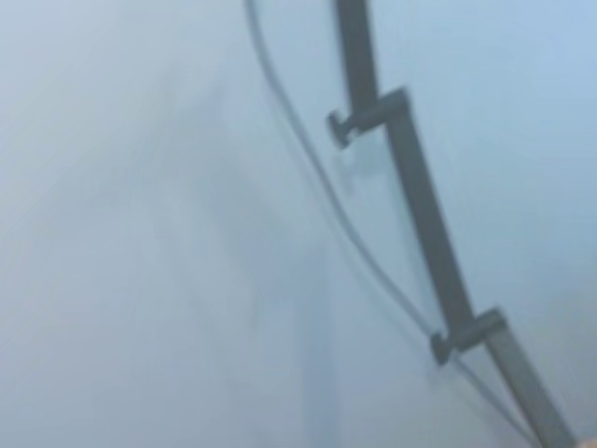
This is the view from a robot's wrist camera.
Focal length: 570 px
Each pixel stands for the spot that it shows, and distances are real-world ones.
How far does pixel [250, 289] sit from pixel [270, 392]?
5.1 inches

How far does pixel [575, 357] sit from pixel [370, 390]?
10.8 inches

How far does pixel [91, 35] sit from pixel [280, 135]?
7.9 inches

